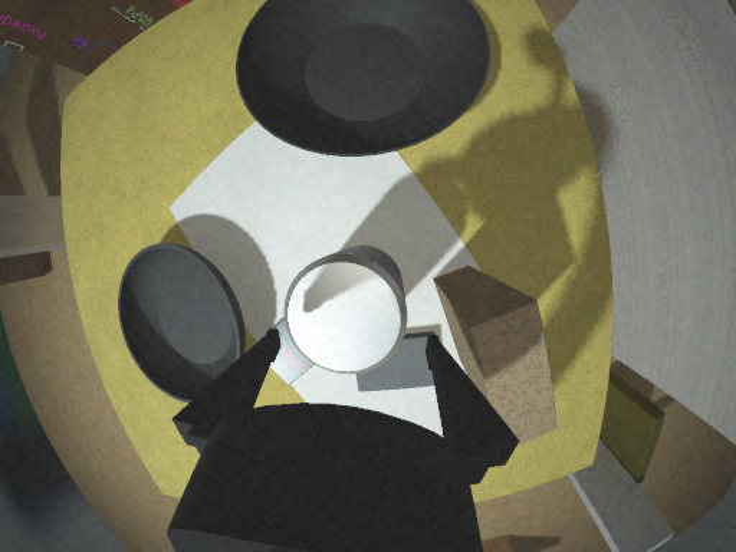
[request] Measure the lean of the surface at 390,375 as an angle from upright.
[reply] 90 degrees.
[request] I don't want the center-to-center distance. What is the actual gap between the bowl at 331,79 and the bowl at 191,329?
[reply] 12.6 cm.
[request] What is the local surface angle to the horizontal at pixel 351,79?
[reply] 0 degrees.
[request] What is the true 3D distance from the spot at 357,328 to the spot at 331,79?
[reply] 23.0 cm.
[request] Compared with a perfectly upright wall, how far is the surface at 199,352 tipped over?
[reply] 90 degrees.
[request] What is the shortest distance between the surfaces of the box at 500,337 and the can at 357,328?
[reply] 2.8 cm.
